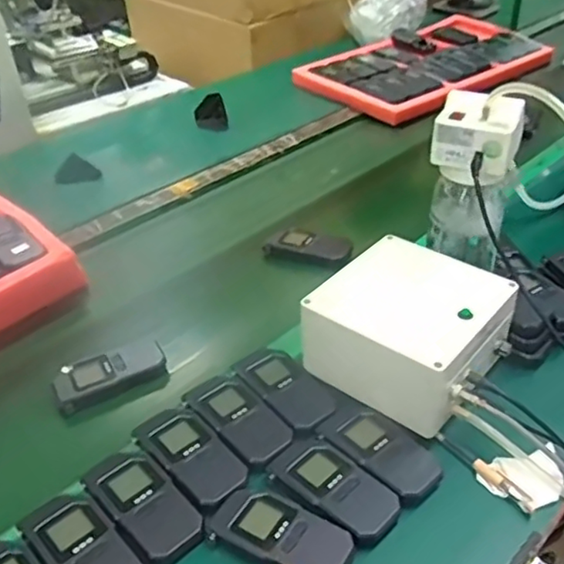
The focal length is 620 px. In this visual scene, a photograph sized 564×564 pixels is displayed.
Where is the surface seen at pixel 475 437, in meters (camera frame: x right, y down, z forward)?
(0.180, 0.145, 0.555)

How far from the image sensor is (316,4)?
4.762 feet

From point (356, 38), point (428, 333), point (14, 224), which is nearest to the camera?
point (428, 333)

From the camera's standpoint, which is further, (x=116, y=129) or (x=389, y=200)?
(x=389, y=200)

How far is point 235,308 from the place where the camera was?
3.178ft

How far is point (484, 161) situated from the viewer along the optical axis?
636 mm

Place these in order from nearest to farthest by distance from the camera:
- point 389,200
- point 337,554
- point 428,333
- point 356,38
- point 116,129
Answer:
point 337,554 → point 428,333 → point 116,129 → point 389,200 → point 356,38

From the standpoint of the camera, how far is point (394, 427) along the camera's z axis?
1.872 feet

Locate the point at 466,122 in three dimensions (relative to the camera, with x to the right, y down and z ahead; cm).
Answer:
(19.0, -16.3, 63.3)

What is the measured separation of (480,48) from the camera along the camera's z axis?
1.42 meters

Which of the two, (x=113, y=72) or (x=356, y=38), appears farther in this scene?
(x=356, y=38)

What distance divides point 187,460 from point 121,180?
0.61m

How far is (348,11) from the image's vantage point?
4.840 ft

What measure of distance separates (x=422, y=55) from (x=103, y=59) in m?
0.67

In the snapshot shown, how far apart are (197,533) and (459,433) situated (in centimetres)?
25.4

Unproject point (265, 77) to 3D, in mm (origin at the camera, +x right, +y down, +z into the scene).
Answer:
(-31, -421, 1314)

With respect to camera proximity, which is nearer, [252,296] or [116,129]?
[252,296]

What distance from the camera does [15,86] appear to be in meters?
1.06

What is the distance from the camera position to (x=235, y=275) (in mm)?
963

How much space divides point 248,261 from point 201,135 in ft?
1.29

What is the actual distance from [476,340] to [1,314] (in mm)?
537

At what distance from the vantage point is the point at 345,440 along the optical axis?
0.56 meters

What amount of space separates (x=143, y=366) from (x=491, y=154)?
0.43m
